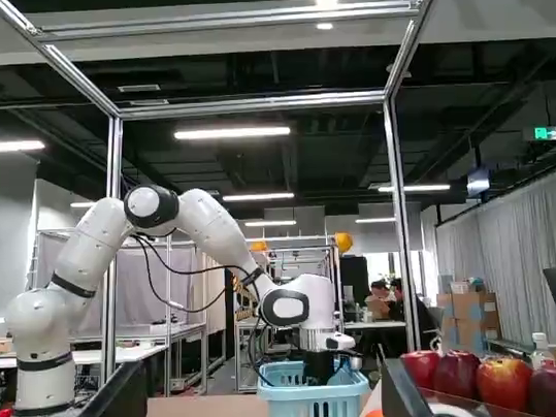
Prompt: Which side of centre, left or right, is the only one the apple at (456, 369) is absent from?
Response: left

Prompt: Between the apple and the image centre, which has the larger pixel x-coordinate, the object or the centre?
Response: the object

